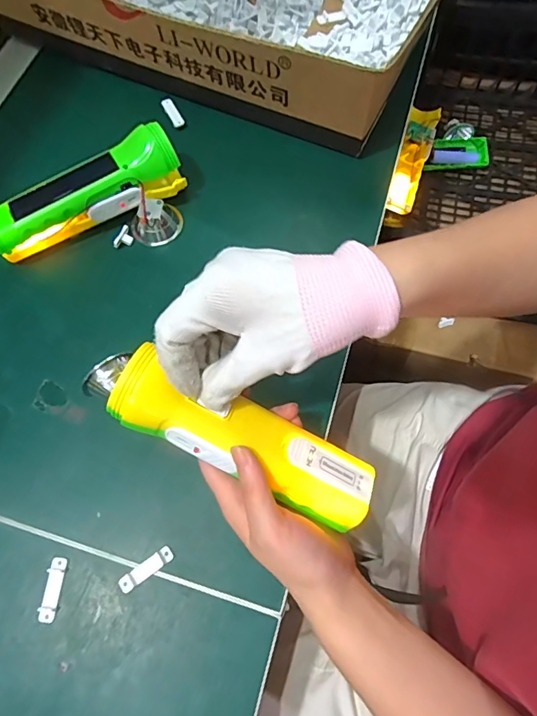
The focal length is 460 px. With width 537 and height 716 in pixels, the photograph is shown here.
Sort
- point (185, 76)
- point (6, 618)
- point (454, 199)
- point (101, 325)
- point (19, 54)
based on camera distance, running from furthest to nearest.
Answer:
point (454, 199), point (19, 54), point (185, 76), point (101, 325), point (6, 618)

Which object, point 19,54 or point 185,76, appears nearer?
point 185,76

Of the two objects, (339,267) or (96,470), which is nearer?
(339,267)

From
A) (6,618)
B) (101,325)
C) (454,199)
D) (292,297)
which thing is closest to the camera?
(292,297)

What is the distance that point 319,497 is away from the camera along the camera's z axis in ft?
0.885

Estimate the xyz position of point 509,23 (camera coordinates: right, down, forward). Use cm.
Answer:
(33.3, -46.2, 63.7)

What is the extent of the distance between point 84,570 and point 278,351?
206 mm

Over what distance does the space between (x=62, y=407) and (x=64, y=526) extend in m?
0.085

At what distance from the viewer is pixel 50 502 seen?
322mm

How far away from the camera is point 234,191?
424 mm

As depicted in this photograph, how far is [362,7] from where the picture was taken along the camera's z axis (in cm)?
45.5

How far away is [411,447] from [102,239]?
34.3cm

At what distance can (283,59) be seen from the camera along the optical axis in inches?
14.32

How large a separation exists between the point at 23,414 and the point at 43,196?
0.177 meters

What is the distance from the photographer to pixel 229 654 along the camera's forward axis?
0.930ft

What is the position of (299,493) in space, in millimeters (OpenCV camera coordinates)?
(18, 79, 271)

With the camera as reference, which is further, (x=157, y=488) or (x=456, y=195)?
(x=456, y=195)

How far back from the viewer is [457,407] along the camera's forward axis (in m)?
0.464

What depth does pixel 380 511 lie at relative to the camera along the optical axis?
44.7 cm

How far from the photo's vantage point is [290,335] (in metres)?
0.223

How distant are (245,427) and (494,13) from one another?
0.705m

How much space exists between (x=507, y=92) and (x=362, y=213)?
0.514 meters

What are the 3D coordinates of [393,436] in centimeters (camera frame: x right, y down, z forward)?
(12.4, 7.7, 45.8)
